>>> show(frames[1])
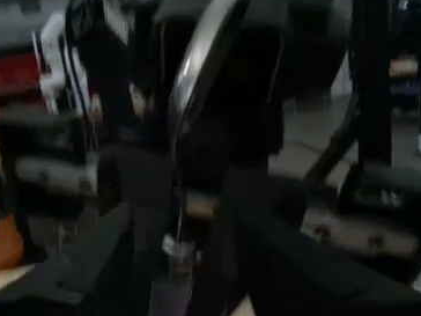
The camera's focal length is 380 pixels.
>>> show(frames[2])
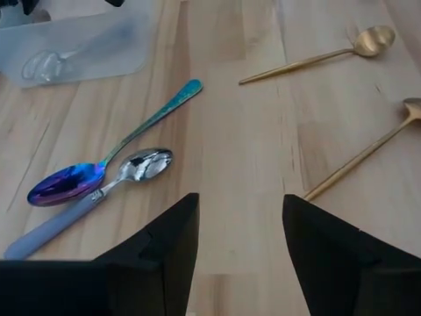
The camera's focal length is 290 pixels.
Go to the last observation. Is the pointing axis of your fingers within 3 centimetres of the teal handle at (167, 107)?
Nope
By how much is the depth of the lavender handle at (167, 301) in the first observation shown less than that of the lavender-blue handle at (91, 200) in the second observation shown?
13.7 centimetres
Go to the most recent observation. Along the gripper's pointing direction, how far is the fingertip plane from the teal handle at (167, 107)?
21.4 centimetres
